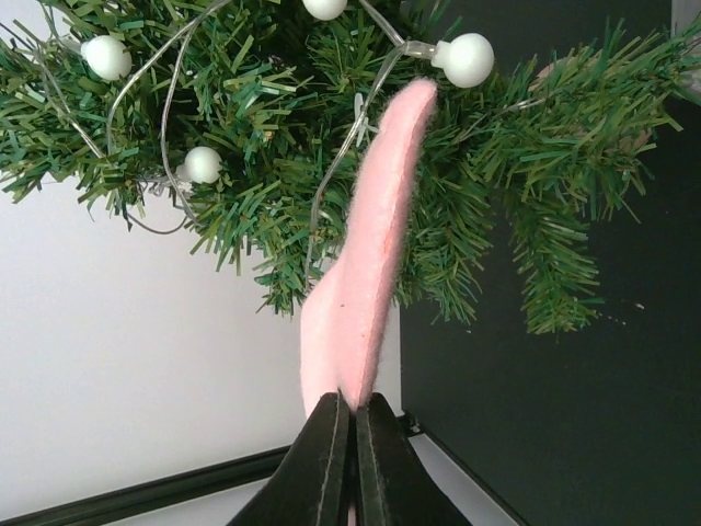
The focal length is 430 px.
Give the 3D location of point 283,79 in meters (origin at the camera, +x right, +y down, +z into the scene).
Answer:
(-0.025, -0.068, 0.155)

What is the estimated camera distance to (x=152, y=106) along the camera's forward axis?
0.551 feet

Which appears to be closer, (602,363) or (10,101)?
(10,101)

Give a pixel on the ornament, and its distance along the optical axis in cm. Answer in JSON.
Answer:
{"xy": [372, 242], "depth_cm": 8.3}

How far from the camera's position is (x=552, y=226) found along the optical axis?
268 millimetres

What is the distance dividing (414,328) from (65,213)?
0.50 metres

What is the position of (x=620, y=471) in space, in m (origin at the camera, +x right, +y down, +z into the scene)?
(0.225, 0.173, 0.357)

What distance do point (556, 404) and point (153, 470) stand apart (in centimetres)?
56.3

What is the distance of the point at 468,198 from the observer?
25.2cm

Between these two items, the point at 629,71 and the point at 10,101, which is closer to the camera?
the point at 629,71

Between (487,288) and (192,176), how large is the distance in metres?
0.39

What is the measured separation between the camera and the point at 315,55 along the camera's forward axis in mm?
156

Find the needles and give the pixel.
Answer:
[275,186]

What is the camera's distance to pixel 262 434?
68.6 centimetres

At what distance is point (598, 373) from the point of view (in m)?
0.37

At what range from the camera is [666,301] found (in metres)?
0.31

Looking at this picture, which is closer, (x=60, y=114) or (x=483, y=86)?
(x=60, y=114)

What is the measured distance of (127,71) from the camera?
0.16m

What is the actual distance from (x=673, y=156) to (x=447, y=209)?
0.562ft
